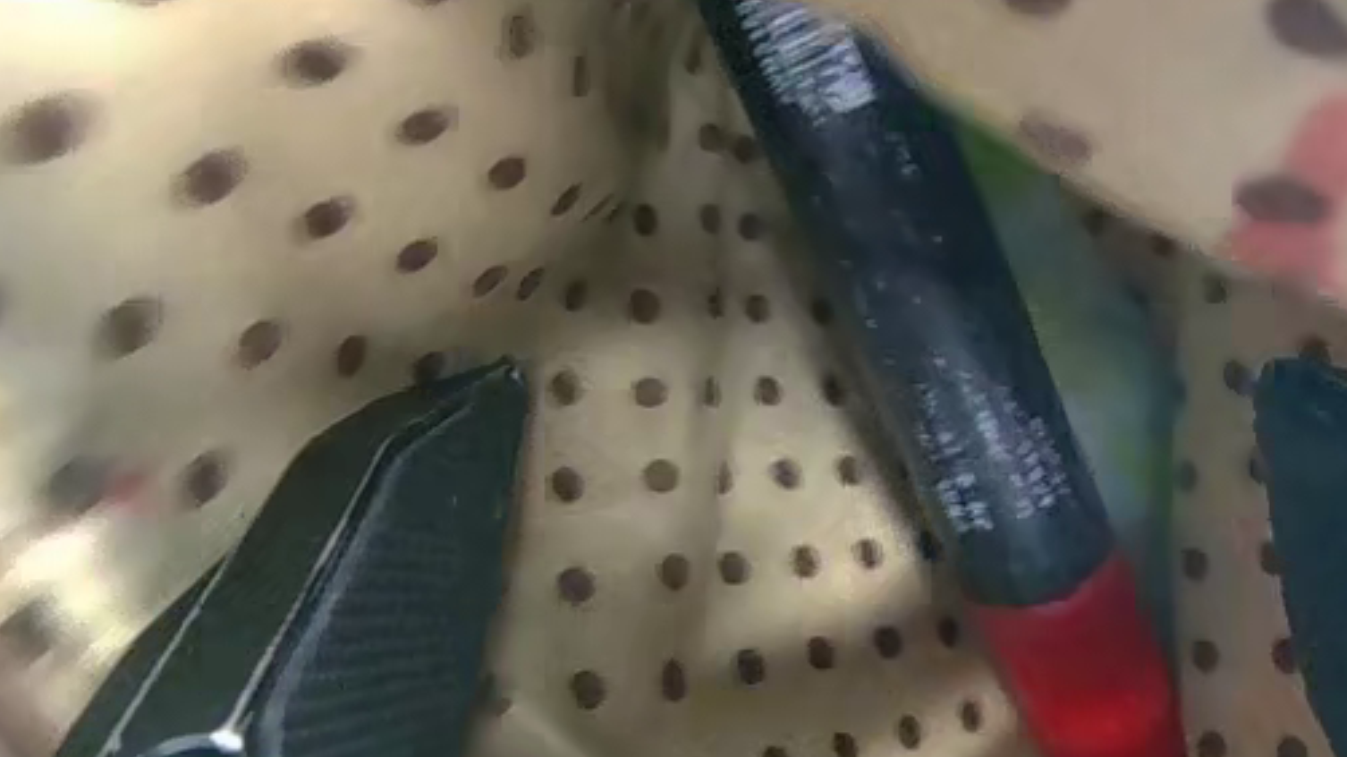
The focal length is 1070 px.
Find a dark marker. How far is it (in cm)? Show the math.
Location: (886, 304)
Edge pixels: (858, 370), (1020, 297)
Apparent size = sqrt((1020 - 858)**2 + (370 - 297)**2) = 178 px
Physical size ~ 1.9 cm
Depth = focal length * physical size / apparent size = 1070 * 1.9 / 178 = 11.4 cm
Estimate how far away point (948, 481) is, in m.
0.11
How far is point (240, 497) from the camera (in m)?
0.08
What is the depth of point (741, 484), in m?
0.12
